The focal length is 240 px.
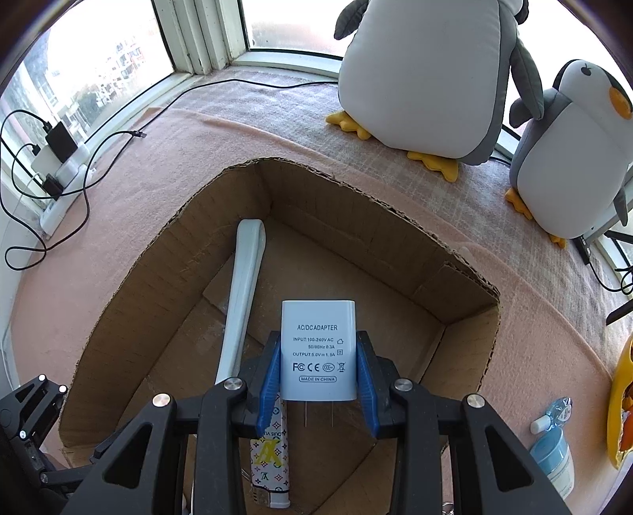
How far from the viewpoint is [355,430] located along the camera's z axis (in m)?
0.13

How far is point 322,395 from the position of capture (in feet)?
0.33

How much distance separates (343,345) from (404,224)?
63 millimetres

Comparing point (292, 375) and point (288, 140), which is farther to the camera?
point (288, 140)

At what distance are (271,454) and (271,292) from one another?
0.10 metres

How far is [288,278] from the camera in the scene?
6.38 inches

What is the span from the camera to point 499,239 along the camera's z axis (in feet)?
0.59

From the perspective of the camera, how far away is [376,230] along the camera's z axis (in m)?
0.13

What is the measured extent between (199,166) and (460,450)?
0.944ft

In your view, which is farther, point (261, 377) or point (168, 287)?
point (168, 287)

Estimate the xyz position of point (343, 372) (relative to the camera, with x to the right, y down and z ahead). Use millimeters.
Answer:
(11, 43, 102)

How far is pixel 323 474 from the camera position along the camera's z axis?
11.6cm

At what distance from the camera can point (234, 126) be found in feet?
0.78

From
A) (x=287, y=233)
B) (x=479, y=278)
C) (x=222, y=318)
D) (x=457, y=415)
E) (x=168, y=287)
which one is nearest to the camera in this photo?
(x=457, y=415)

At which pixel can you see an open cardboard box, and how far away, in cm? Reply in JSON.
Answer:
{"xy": [356, 222], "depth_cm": 13.3}

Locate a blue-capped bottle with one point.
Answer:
(554, 456)

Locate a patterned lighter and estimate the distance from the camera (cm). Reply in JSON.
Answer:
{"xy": [271, 456], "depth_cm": 11.2}

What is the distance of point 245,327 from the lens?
13.2 cm

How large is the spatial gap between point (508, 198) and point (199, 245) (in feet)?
0.95

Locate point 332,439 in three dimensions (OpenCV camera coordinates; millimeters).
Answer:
(9, 100, 125)
